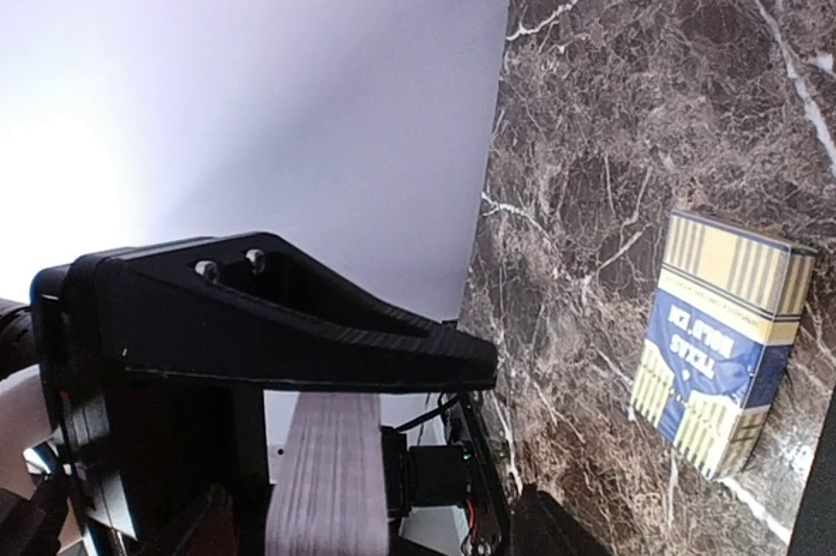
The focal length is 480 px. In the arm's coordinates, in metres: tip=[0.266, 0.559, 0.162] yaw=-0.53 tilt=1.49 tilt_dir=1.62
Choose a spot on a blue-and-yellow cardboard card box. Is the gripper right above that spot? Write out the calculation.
Blue-and-yellow cardboard card box: at (732, 289)
Spot straight below the gripper: (374, 518)
Error right in the picture ≈ 0.002 m
Error up in the picture ≈ 0.062 m
Picture right, in the arm's axes = (cos(yaw), sin(yaw)) = (cos(-0.53), sin(-0.53)) = (0.863, -0.506)
Picture up, in the arm's axes = (-sin(yaw), cos(yaw)) = (0.506, 0.863)
Move = error right × picture right + error up × picture up = 0.002 × (0.863, -0.506) + 0.062 × (0.506, 0.863) = (0.033, 0.052) m
Goal = tip + move = (0.266, 0.559) + (0.033, 0.052) = (0.299, 0.611) m
Distance to move = √(0.033² + 0.052²) = 0.062 m
Lined up (within 0.02 m)? 0.062 ≥ 0.02, so no
